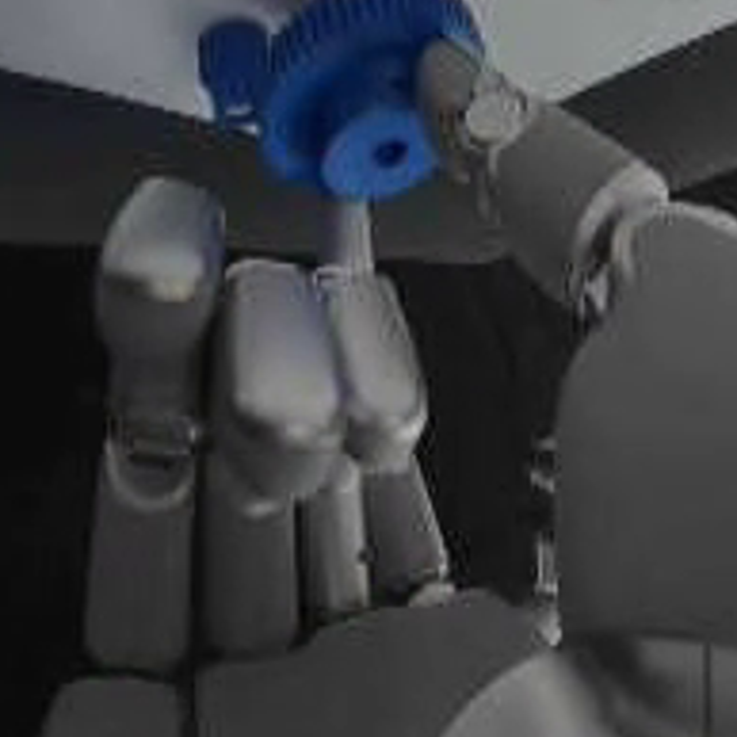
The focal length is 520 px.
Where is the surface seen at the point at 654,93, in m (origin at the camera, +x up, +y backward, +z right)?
(0.133, -0.260, 0.171)

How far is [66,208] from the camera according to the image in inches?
9.28

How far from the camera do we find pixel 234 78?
0.441 ft

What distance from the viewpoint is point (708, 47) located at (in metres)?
0.208

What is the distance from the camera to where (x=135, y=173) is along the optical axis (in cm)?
22.2

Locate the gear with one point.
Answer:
(364, 82)

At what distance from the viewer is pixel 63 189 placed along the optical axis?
217 millimetres

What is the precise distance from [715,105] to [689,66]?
3.83 inches

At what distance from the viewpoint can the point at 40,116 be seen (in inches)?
6.20

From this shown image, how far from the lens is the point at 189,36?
5.39 inches

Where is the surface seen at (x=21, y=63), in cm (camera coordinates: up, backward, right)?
(6.7, -12.4, -10.6)

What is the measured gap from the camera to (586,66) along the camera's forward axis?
0.668 ft

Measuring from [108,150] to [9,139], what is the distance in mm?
43

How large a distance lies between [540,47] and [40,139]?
20.1cm
